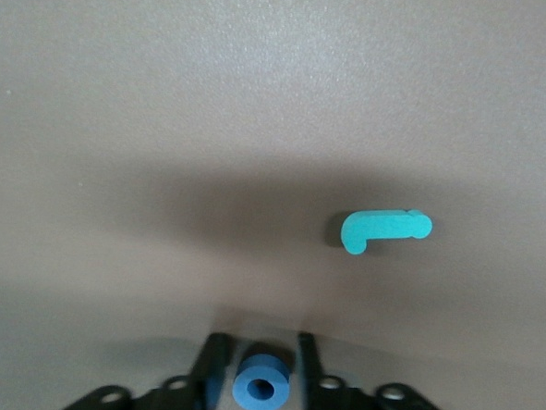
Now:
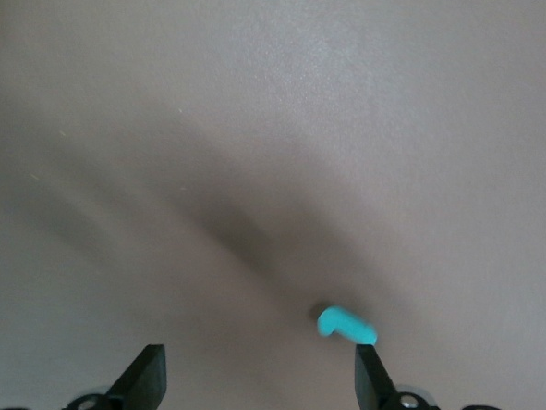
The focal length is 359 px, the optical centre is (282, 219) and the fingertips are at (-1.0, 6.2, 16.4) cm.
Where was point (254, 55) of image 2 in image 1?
out of view
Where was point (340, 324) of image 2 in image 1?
[372, 230]
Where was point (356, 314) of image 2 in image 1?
[386, 206]
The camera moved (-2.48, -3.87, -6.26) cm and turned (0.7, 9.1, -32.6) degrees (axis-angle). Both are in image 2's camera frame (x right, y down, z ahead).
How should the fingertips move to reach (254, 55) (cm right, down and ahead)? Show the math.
Same point in image 1: out of view, so can't triangulate
Depth by eye ≈ 17.6 cm
Right of the camera = (x − centre x) × depth / focal length = (254 − 282) × 17.6 / 359 = -1.4 cm
Down from the camera = (y − centre y) × depth / focal length = (55 − 219) × 17.6 / 359 = -8.0 cm
Offset = (right, down, depth) − fingertips = (-1.4, -8.0, 17.6) − (-1.0, 6.2, 16.4) = (-0.4, -14.2, 1.2) cm
Would the fingertips close on that exact spot? no
